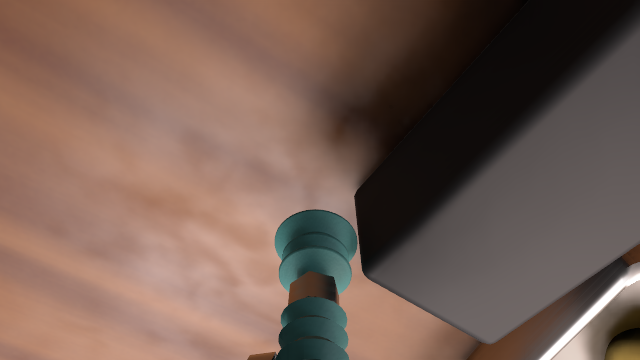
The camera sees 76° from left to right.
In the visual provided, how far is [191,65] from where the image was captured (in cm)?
13.1

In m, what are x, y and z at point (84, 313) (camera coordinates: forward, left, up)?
(0.191, 0.110, -0.062)

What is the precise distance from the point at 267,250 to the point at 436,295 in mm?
76

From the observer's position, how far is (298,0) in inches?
4.75

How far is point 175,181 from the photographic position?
153 millimetres

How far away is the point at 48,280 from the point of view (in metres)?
0.181

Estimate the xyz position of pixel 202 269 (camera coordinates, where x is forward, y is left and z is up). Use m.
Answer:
(0.176, 0.051, -0.038)

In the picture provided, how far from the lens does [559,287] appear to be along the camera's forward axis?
0.384 ft

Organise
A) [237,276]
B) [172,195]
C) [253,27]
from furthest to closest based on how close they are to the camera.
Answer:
[237,276] → [172,195] → [253,27]

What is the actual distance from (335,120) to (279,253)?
0.160 ft

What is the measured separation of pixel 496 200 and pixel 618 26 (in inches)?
1.73

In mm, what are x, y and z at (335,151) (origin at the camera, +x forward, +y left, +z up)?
(146, -6, 10)

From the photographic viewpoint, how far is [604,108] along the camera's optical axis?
8.9cm

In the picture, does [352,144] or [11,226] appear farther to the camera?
[11,226]

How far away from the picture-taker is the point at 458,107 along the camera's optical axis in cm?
11.9

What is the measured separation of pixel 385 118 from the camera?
13.9cm

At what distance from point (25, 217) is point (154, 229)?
5.1 cm

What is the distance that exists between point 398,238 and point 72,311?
0.164 metres

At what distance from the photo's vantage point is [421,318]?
190 mm

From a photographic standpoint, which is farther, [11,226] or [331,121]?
[11,226]

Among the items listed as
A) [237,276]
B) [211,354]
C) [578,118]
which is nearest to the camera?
[578,118]

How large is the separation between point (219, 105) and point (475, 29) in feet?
0.278
